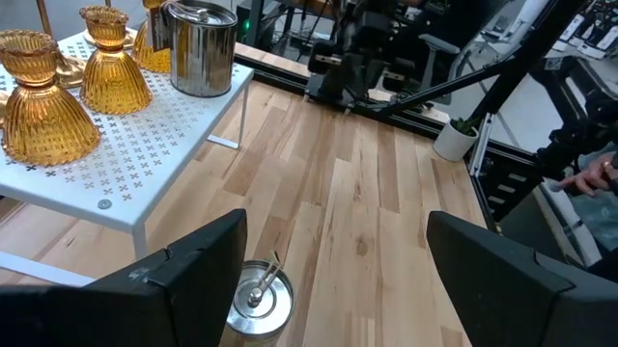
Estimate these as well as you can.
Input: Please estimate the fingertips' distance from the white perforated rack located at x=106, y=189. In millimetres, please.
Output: 235 millimetres from the fingertips.
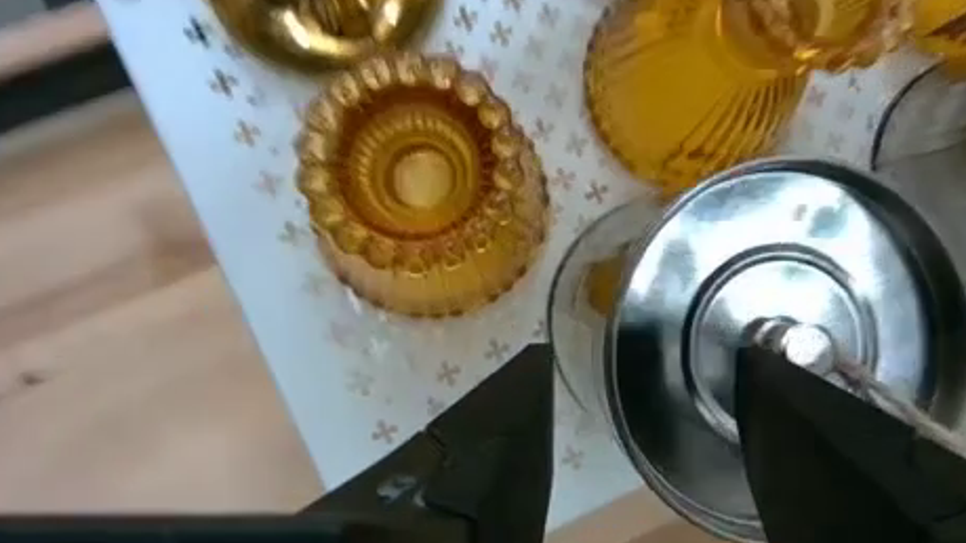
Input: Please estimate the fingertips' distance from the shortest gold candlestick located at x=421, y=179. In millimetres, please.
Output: 86 millimetres from the fingertips.
